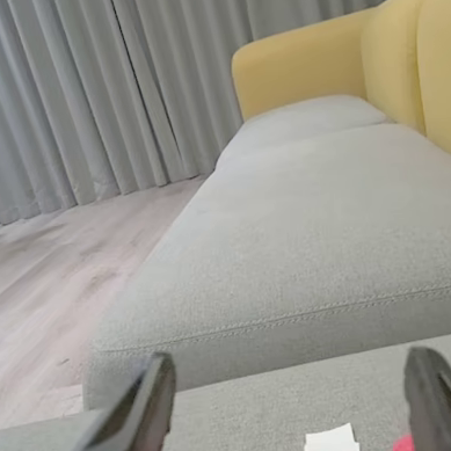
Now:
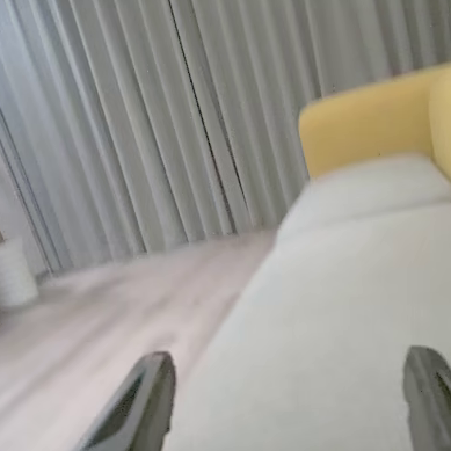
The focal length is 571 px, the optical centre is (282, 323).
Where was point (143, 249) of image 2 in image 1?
[73, 201]
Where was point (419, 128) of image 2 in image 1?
[351, 70]
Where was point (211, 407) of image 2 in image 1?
[172, 269]
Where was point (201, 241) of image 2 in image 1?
[134, 192]
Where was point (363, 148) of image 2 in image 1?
[297, 89]
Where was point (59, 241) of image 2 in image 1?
out of view
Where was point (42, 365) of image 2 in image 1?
out of view
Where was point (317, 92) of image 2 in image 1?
[248, 37]
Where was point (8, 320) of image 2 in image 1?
out of view
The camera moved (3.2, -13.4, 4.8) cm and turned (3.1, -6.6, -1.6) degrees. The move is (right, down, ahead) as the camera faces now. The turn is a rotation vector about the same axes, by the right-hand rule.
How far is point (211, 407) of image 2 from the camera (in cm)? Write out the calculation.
In image 1: (172, 269)
Lens distortion: small
With the camera's turn undone = (172, 269) rotated by (-3.1, 6.6, 1.6) degrees = (240, 299)
Shift in y = 299 − 407 = -108 px
Pixels from centre = 299 − 323 = -24 px
Depth = (focal length × move down − pixels from centre × move ahead) ÷ shift = (571 × (-13.4) − (-24) × 4.8) ÷ (-108) = (-7651.4 − (-115.2)) ÷ (-108) = -7536.2 ÷ (-108) = 69.8 cm
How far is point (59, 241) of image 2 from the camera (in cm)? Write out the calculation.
In image 1: out of view, so can't triangulate
Depth ≈ 394.4 cm
